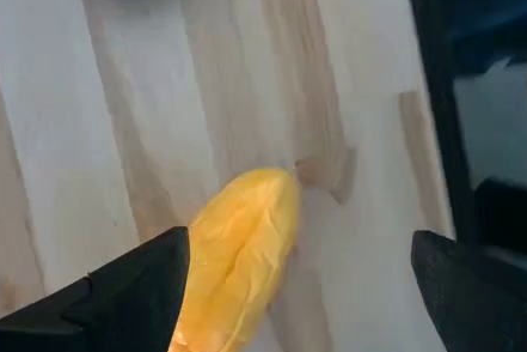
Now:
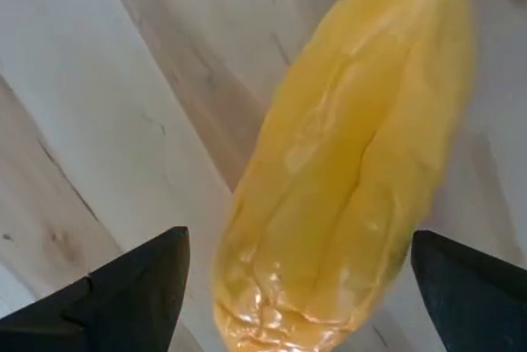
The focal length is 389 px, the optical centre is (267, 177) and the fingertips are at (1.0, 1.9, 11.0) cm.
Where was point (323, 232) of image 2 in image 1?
[210, 294]
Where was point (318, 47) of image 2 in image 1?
[220, 199]
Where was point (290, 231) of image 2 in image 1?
[191, 292]
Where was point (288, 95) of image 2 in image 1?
[202, 218]
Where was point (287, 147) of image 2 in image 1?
[197, 248]
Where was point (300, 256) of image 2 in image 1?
[194, 307]
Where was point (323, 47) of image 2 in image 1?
[223, 199]
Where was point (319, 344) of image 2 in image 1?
out of view
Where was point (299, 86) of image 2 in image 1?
[209, 214]
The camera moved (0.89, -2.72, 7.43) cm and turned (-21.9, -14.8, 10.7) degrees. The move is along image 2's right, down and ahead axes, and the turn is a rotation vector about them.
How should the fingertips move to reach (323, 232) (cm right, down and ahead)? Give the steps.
In image 1: (210, 294)
Lens distortion: small
With the camera's turn undone = (210, 294) rotated by (21.9, 14.8, -10.7) degrees = (320, 141)
Parallax in y = 141 - 232 = -91 px
Pixels from centre = 141 - 177 = -36 px
Depth = (focal length · move down - pixels from centre · move ahead) / parallax = (389 · (-2.72) - (-36) · 7.43) / (-91) = (-1058.08 - (-267.48)) / (-91) = -790.6 / (-91) = 8.7 cm
Right of the camera = (x - centre x) · depth / focal length = (323 - 267) · 8.7 / 389 = 1.3 cm
Down from the camera = (y - centre y) · depth / focal length = (232 - 177) · 8.7 / 389 = 1.2 cm
Offset = (right, down, depth) - fingertips = (1.3, 1.2, 8.7) - (1.0, 1.9, 11.0) = (0.3, -0.7, -2.3) cm
If I closed now, would that point be between the fingertips? maybe
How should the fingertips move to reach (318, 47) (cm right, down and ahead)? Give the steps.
In image 1: (220, 199)
Lens distortion: small
With the camera's turn undone = (220, 199) rotated by (21.9, 14.8, -10.7) degrees = (312, 45)
Parallax in x = 312 - 318 = -6 px, too small to triangulate
Depth by eye ≈ 9.4 cm
Right of the camera = (x - centre x) · depth / focal length = (318 - 267) · 9.4 / 389 = 1.2 cm
Down from the camera = (y - centre y) · depth / focal length = (47 - 177) · 9.4 / 389 = -3.1 cm
Offset = (right, down, depth) - fingertips = (1.2, -3.1, 9.4) - (1.0, 1.9, 11.0) = (0.2, -5.0, -1.6) cm
If I closed now, would that point be between the fingertips? no
